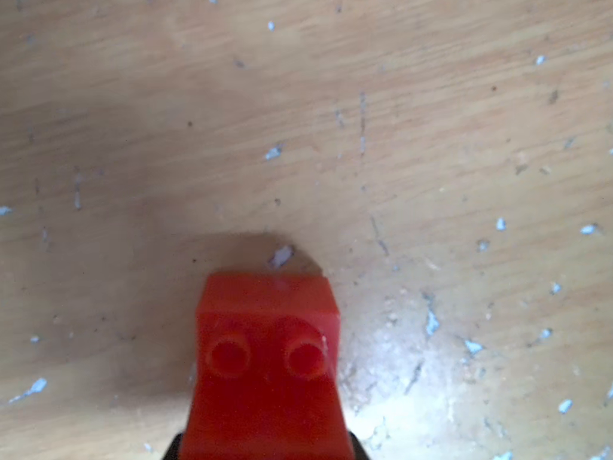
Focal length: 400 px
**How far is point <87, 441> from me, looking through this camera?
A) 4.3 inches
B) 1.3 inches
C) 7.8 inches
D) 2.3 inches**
A) 4.3 inches

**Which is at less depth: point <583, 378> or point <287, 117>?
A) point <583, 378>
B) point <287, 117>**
B) point <287, 117>

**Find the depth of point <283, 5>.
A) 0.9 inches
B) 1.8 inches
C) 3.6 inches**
C) 3.6 inches

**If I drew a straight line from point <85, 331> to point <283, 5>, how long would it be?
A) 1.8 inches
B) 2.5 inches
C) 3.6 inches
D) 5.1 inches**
C) 3.6 inches

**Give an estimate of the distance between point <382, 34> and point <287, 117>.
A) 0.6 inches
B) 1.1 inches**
B) 1.1 inches

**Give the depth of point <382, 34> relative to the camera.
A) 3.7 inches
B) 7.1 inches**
A) 3.7 inches

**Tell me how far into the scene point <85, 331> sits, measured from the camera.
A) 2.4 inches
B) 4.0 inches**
B) 4.0 inches

